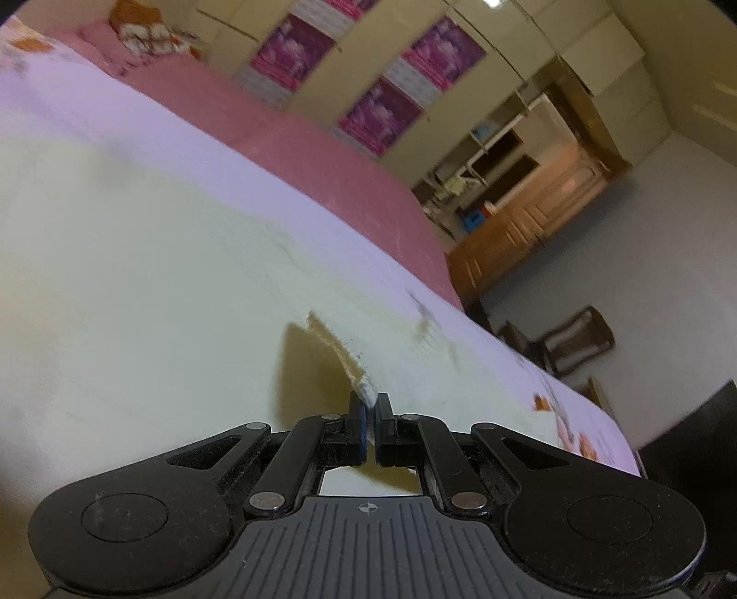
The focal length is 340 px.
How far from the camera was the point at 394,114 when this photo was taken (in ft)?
6.52

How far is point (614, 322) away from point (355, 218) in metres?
2.13

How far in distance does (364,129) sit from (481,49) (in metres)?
1.00

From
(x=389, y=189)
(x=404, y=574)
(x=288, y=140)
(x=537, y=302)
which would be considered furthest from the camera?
(x=537, y=302)

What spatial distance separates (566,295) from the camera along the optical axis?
2.46 metres

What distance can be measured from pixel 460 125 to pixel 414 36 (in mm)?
728

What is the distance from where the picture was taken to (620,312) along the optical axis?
2.02 meters

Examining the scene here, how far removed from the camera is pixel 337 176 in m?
1.15

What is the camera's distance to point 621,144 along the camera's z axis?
2049 millimetres

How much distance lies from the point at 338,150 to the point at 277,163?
67.0 centimetres

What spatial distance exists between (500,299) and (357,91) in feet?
7.08

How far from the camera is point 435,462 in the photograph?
75mm

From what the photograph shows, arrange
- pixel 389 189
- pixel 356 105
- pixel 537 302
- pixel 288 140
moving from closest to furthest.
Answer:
pixel 288 140 < pixel 389 189 < pixel 356 105 < pixel 537 302

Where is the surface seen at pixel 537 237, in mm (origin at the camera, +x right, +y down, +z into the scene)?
(1444, -713, 2638)

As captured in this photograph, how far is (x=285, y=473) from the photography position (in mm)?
70

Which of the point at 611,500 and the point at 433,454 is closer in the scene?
the point at 611,500

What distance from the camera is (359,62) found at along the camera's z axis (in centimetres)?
170.7

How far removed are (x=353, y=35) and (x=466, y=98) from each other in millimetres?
871

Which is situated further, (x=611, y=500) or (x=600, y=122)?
(x=600, y=122)

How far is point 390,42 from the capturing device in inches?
63.77

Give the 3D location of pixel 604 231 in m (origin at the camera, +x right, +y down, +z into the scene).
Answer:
(1.986, -0.752, 2.332)

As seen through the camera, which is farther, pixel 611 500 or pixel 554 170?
pixel 554 170

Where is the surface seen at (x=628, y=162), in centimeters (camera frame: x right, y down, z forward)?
(216.0, -131.4, 202.9)
